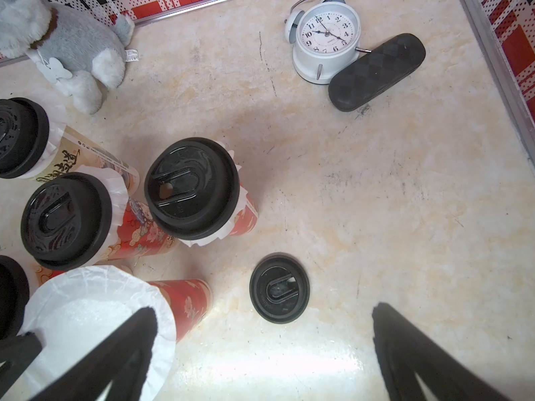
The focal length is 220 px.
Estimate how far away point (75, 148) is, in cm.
29.3
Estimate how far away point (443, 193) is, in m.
0.334
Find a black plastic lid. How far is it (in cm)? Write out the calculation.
Location: (278, 287)
Edges: (250, 295), (308, 283)
Apparent size = √((308 - 250)² + (295 - 283)²) = 59 px
Physical size ≈ 8.7 cm
Distance from the camera = focal length · physical size / apparent size = 220 · 8.7 / 59 = 32.4 cm
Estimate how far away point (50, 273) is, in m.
0.253
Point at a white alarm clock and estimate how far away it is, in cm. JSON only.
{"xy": [323, 31], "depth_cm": 37.6}
